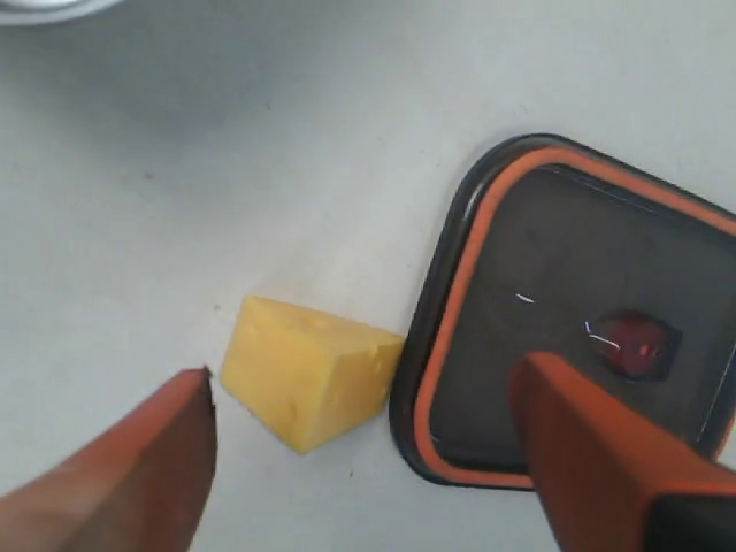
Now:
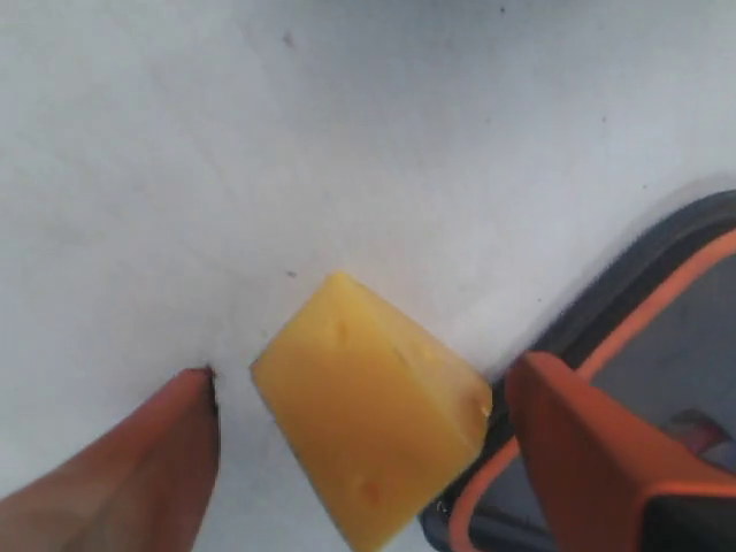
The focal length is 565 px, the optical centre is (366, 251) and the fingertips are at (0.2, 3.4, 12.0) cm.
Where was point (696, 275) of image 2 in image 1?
[493, 209]
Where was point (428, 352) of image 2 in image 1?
[319, 321]
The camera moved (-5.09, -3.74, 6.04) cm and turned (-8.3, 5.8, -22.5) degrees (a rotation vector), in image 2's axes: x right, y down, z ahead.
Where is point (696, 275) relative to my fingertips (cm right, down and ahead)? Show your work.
Match in image 1: (493, 209)
Lens distortion: small
Without the rotation = (493, 209) rotated by (8.3, -5.8, 22.5) degrees = (459, 170)
Disparity in x = 459 - 696 = -237 px
Pixels from centre = 459 - 366 = 93 px
Depth = (focal length · move right - pixels from centre · move ahead) / disparity = (565 · (-5.09) - 93 · 6.04) / (-237) = (-2875.85 - 561.72) / (-237) = -3437.57 / (-237) = 14.5 cm
Right of the camera = (x - centre x) · depth / focal length = (696 - 366) · 14.5 / 565 = 8.5 cm
Down from the camera = (y - centre y) · depth / focal length = (275 - 251) · 14.5 / 565 = 0.6 cm
Offset = (right, down, depth) - fingertips = (8.5, 0.6, 14.5) - (0.2, 3.4, 12.0) = (8.3, -2.8, 2.5) cm
Between the fingers? no
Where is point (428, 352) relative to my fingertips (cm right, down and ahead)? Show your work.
Match in image 1: (319, 321)
Lens distortion: small
Without the rotation = (319, 321) rotated by (8.3, -5.8, 22.5) degrees = (255, 207)
Disparity in x = 255 - 428 = -173 px
Pixels from centre = 255 - 366 = -111 px
Depth = (focal length · move right - pixels from centre · move ahead) / disparity = (565 · (-5.09) - (-111) · 6.04) / (-173) = (-2875.85 - (-670.44)) / (-173) = -2205.41 / (-173) = 12.7 cm
Right of the camera = (x - centre x) · depth / focal length = (428 - 366) · 12.7 / 565 = 1.4 cm
Down from the camera = (y - centre y) · depth / focal length = (352 - 251) · 12.7 / 565 = 2.3 cm
Offset = (right, down, depth) - fingertips = (1.4, 2.3, 12.7) - (0.2, 3.4, 12.0) = (1.2, -1.1, 0.7) cm
Between the fingers? maybe
